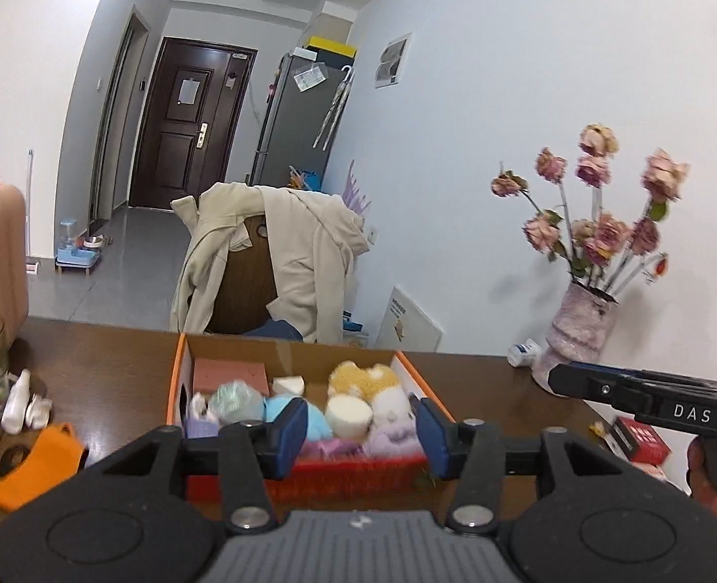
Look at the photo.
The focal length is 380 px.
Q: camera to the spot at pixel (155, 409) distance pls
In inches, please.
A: ~16.2 inches
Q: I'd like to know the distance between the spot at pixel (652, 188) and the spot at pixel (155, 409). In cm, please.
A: ~76.2 centimetres
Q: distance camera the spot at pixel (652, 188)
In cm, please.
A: ~43.3 centimetres
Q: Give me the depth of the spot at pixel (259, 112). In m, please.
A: ~4.061 metres
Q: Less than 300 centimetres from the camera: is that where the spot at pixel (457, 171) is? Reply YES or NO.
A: YES
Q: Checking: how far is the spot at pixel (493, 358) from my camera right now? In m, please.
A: ~0.842 metres
